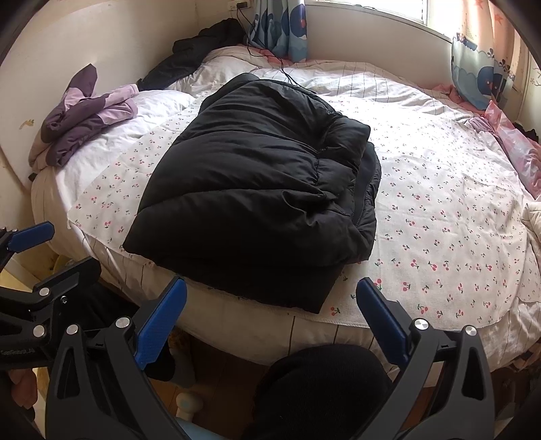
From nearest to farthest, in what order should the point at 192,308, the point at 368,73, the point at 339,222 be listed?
the point at 339,222
the point at 192,308
the point at 368,73

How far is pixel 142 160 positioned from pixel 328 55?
121.7 centimetres

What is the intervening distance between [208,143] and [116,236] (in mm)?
316

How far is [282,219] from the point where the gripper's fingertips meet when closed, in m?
0.075

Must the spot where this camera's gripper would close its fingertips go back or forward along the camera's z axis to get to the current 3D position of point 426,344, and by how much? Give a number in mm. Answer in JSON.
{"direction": "back", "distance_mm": 78}

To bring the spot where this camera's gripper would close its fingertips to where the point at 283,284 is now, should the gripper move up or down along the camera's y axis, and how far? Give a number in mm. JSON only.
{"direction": "down", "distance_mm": 41}

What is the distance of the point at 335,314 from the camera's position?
264 mm

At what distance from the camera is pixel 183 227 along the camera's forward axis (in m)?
0.214

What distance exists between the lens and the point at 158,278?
322 mm

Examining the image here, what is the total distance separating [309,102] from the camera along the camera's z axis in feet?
0.920

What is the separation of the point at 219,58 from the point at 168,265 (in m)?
1.109

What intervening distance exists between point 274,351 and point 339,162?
288 mm

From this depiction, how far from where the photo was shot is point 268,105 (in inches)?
11.08

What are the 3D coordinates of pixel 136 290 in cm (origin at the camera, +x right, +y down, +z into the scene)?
(-26.7, 13.9, 34.4)

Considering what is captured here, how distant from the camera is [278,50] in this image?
94.6 centimetres

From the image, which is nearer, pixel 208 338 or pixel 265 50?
pixel 208 338

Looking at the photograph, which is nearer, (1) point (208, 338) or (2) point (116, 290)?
(1) point (208, 338)

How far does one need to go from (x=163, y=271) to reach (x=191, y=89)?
2.869 ft

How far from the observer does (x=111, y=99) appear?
435 millimetres

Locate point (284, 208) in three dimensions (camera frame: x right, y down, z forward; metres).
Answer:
(0.015, -0.013, 0.192)

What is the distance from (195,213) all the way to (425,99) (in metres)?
1.142

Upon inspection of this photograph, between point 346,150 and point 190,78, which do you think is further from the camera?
point 190,78

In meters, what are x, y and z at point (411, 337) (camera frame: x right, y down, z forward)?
(0.059, 0.048, 0.061)

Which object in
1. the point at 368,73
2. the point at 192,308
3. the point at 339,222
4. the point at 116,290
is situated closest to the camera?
the point at 339,222

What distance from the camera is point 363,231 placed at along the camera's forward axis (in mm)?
250

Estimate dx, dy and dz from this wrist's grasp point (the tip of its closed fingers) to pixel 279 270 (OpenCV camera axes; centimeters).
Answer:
(1.2, 2.3, 11.9)

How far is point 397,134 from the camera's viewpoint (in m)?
0.518
